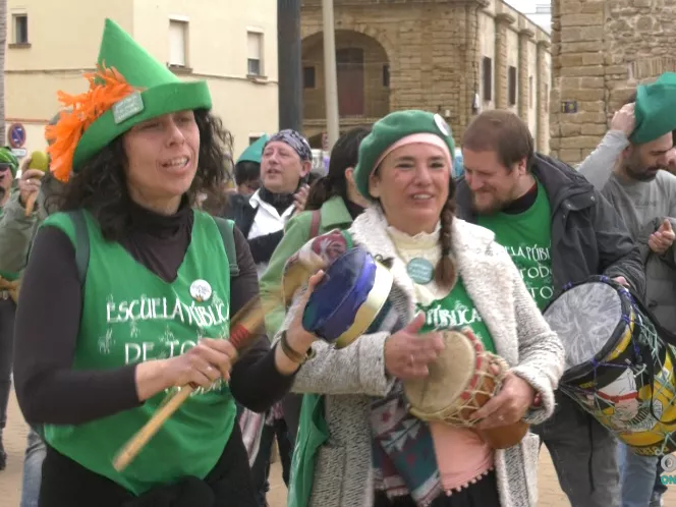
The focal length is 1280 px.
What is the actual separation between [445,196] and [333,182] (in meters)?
1.89

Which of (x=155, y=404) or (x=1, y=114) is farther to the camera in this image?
(x=1, y=114)

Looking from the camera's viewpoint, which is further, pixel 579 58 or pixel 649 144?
pixel 579 58

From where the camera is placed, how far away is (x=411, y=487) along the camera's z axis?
354cm

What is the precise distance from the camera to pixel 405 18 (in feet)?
144

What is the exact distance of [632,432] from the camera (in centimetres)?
453

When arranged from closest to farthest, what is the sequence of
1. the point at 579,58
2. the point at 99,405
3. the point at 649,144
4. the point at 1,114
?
the point at 99,405 → the point at 649,144 → the point at 1,114 → the point at 579,58

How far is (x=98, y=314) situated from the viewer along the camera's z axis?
3.00 metres

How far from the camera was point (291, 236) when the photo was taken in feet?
15.9

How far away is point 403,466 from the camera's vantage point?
3.55 metres

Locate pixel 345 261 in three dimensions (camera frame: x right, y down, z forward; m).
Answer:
(0.02, 0.02, 3.04)

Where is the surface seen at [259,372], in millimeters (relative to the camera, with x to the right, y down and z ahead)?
(-196, 295, 3179)

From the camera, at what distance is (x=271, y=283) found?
4265 mm

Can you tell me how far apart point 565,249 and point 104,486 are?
2.44 meters

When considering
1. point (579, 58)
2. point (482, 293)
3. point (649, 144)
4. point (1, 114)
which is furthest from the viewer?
point (579, 58)

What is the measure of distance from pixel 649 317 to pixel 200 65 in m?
32.1

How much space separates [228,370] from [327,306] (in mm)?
287

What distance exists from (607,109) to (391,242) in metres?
17.2

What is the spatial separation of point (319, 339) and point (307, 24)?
43.2m

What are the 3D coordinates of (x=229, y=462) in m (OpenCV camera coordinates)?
(-0.27, 0.53, 3.24)

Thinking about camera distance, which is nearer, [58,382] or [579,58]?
[58,382]

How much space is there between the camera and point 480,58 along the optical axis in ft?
148

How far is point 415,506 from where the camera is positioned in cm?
359
